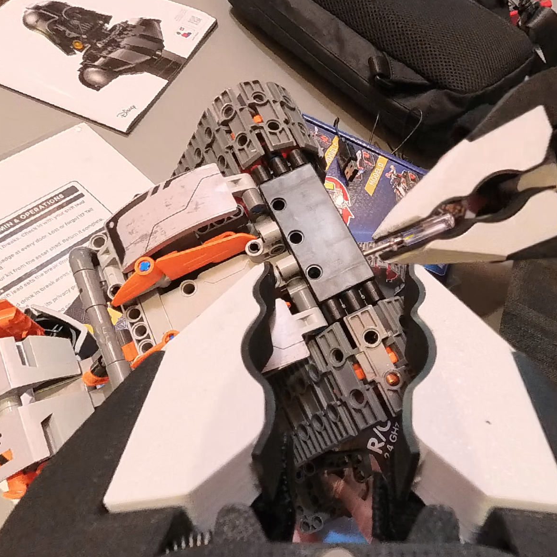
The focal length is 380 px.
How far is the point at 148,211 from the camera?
0.547ft

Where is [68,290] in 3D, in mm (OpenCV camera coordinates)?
(-154, 12, 321)

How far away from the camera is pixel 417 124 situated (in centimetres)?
35.9

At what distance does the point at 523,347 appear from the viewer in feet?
4.43

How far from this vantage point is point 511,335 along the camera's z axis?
1374 millimetres

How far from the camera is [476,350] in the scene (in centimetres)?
8.4

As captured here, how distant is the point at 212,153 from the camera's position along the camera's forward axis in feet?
0.60

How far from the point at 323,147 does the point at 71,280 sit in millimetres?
225

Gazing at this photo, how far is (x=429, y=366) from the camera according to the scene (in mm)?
82

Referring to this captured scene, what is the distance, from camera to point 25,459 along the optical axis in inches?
6.34

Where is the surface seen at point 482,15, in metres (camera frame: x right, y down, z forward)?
(0.212, -0.266, 0.385)

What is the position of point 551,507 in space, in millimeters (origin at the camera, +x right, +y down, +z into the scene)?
(43, 36, 51)

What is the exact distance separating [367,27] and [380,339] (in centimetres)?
37.1

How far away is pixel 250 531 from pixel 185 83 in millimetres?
456

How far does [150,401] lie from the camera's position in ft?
0.27
